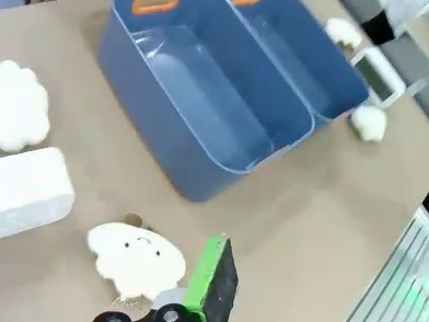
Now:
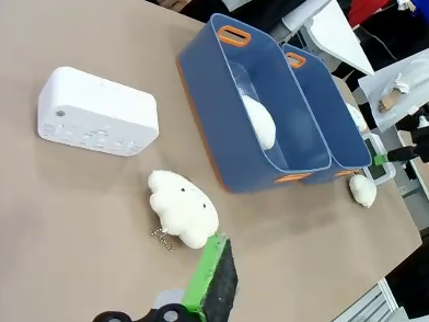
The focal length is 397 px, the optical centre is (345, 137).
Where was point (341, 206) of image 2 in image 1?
[346, 153]
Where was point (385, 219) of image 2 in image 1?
[402, 147]
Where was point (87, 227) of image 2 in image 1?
out of view
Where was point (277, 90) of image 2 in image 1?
[231, 44]
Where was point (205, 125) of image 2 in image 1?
[145, 131]
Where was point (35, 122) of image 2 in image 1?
out of view
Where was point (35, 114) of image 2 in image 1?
out of view
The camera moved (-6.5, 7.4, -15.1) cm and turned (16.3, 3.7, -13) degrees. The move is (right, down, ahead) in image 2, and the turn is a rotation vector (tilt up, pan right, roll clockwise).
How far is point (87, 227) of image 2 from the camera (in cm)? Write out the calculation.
Same point in image 1: out of view, so can't triangulate
Estimated depth ≈ 33.6 cm
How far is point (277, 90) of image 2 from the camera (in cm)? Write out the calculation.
Same point in image 1: (231, 44)
Lens distortion: too large to triangulate
Estimated depth ≈ 74.2 cm
